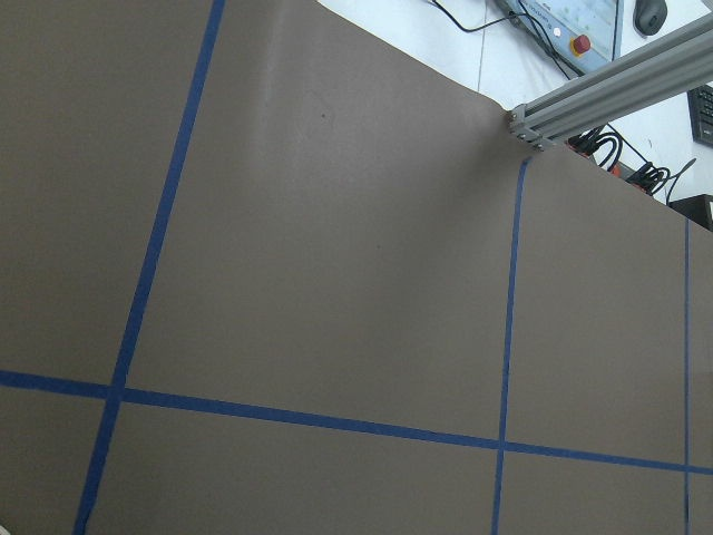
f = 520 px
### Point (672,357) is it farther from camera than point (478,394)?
Yes

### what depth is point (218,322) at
425 mm

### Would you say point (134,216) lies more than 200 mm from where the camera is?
Yes

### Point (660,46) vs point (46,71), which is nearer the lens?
Point (46,71)

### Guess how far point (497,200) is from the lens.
620 mm

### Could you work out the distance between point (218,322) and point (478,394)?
297 mm

